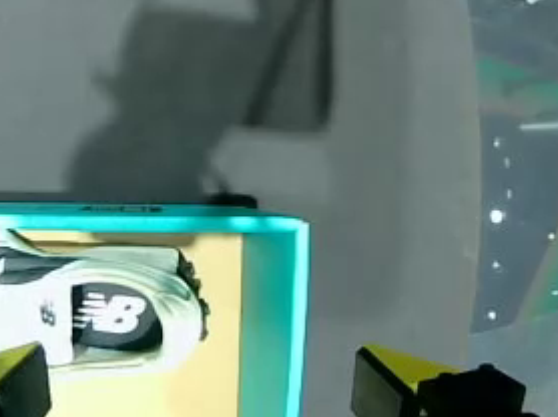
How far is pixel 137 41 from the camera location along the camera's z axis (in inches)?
13.47

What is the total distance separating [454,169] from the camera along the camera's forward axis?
451 mm

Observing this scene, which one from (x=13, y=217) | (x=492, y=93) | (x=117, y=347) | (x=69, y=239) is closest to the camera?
(x=13, y=217)

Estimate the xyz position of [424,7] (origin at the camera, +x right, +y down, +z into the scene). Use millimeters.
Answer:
(174, -228, 432)

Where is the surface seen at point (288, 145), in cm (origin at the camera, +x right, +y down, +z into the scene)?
(0.9, -5.8, 38.9)

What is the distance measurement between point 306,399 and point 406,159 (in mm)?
268

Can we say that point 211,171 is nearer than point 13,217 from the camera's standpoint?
No

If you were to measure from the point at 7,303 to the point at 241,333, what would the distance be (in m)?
0.209

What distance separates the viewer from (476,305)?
1.476m

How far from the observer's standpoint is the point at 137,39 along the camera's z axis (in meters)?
0.342

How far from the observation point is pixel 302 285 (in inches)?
9.91

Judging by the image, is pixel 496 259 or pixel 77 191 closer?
pixel 77 191

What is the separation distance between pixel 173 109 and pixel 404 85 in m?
0.241

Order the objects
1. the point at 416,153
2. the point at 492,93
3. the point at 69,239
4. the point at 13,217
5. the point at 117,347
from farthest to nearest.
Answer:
1. the point at 492,93
2. the point at 416,153
3. the point at 69,239
4. the point at 117,347
5. the point at 13,217

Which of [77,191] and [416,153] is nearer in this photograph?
[77,191]

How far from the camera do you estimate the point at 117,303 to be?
29.9 centimetres

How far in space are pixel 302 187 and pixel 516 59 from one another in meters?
1.598

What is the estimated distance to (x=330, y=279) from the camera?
409 millimetres

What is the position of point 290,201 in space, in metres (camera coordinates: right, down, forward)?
(0.010, -0.006, 0.392)

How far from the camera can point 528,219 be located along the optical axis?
1555 millimetres

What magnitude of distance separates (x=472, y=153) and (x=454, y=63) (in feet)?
0.348

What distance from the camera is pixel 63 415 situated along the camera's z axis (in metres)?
0.330

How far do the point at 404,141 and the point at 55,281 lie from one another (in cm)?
35.0
